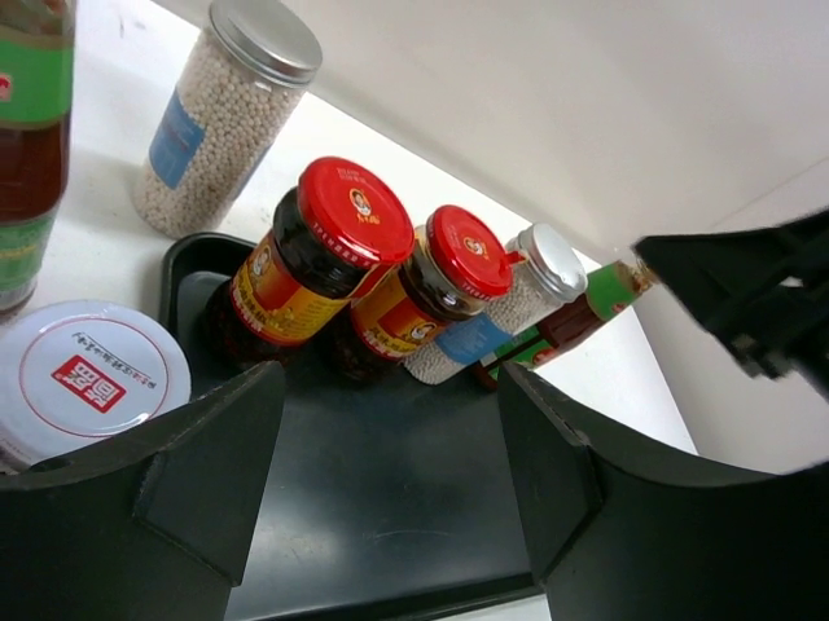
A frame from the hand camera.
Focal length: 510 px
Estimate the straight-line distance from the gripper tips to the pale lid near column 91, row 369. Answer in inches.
The fingertips are 4.1 inches from the pale lid near column 91, row 369.
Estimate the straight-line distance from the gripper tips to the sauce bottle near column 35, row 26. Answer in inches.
The fingertips are 5.6 inches from the sauce bottle near column 35, row 26.
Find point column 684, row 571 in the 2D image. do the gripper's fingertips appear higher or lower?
In the 2D image, the gripper's fingertips appear higher than point column 684, row 571.
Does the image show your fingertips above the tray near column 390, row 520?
Yes.
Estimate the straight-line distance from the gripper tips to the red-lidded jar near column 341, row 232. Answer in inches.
The fingertips are 3.9 inches from the red-lidded jar near column 341, row 232.
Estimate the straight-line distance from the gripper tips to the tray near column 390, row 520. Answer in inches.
The fingertips are 8.4 inches from the tray.
